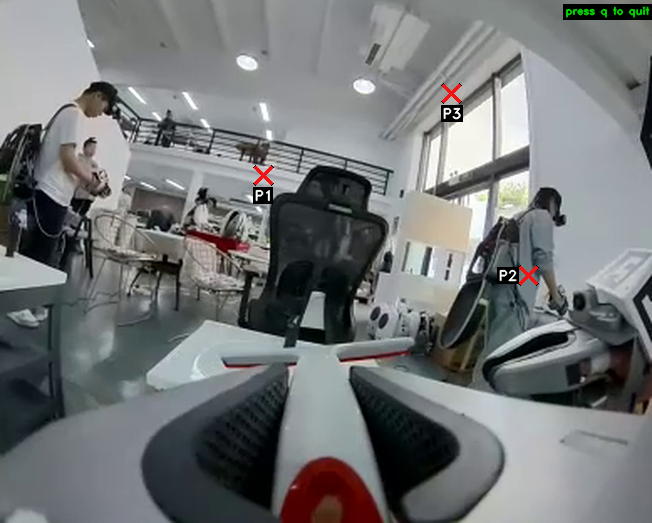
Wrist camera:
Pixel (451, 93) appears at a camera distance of 4.20 m.
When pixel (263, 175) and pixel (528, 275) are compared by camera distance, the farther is pixel (263, 175).
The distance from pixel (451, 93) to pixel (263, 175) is 4.81 m.
